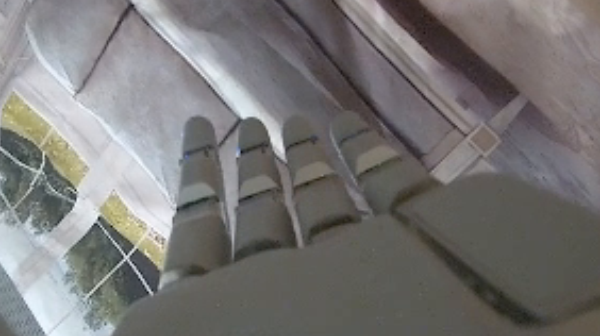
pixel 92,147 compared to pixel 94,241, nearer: pixel 92,147
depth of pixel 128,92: 57.8 cm
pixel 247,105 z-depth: 54.6 cm
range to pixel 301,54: 54.8 cm
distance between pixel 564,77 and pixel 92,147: 56.0 cm
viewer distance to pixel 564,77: 55.5 cm
